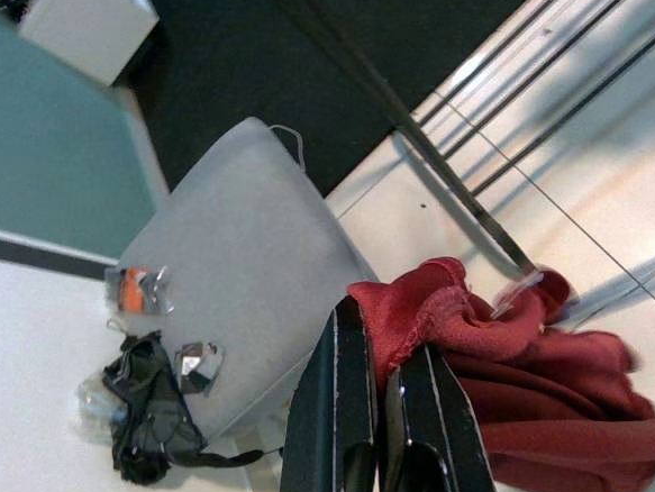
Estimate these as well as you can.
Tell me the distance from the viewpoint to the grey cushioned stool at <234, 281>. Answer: ~89.8 centimeters
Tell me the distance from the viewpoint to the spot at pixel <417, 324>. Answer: ~8.7 centimeters
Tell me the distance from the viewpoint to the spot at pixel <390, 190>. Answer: ~120.3 centimeters
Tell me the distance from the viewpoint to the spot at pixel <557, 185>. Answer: ~96.0 centimeters
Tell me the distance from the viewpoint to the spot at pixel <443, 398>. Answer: ~7.6 centimeters
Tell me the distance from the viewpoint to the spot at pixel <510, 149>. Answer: ~104.8 centimeters
